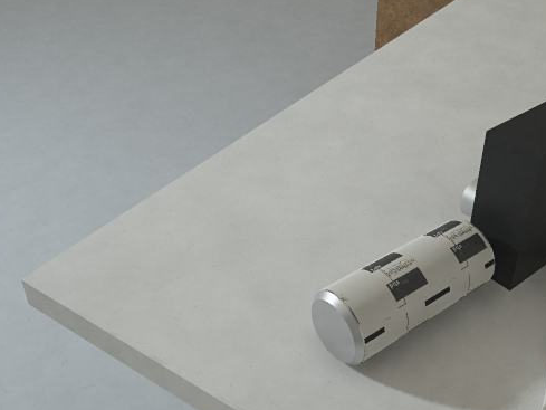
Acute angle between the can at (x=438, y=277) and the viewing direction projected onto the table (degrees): 56
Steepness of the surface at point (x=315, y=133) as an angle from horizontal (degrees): 0
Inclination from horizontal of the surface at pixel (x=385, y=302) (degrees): 39
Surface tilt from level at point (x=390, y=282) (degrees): 18
